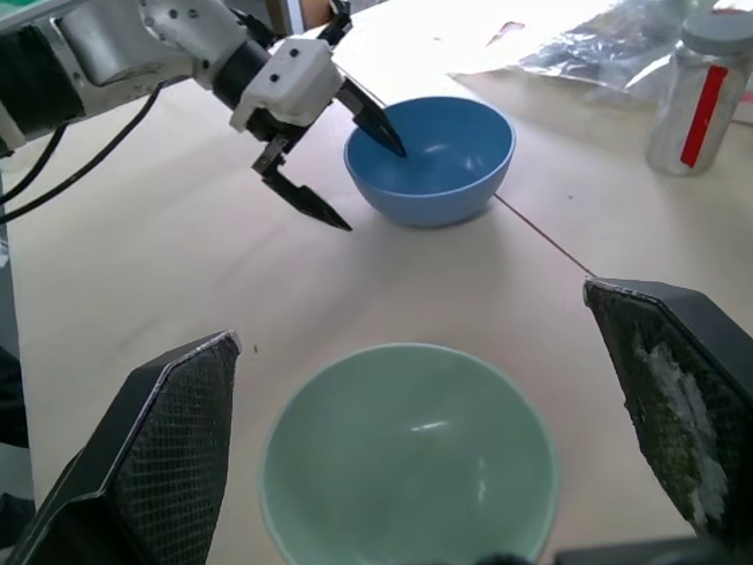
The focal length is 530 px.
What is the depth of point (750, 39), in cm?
34.8
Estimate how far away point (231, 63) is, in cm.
31.9
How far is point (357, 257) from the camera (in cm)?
40.2
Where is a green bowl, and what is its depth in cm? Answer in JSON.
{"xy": [406, 459], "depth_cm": 27.5}
